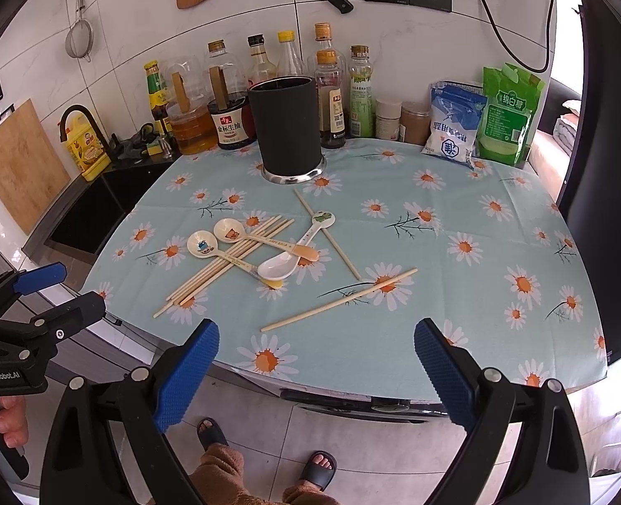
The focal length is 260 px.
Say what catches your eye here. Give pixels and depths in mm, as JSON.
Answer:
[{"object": "white spoon", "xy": [277, 266], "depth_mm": 304}, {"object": "black cylindrical utensil holder", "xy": [287, 127], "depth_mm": 350}]

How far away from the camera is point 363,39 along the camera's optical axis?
14.60 inches

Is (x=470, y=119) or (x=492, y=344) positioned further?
(x=470, y=119)

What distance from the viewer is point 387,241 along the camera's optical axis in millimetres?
323

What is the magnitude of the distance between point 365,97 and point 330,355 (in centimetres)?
45.7

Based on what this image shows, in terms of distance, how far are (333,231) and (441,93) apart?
1.242 feet

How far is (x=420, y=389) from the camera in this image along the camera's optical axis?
206 millimetres

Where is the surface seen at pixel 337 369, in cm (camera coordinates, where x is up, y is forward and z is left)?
(-11.4, 23.0, -2.6)

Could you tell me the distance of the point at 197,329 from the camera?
0.098m

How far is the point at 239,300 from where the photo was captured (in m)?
0.290

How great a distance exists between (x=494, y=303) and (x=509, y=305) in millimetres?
24

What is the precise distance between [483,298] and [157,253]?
46.5cm

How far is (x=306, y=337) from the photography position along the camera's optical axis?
0.254 m

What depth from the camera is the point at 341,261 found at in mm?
312

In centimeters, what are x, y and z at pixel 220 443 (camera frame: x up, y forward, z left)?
(-80.7, 81.0, 38.8)

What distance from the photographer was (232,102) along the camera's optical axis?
459 millimetres

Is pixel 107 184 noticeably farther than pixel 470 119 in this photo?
Yes
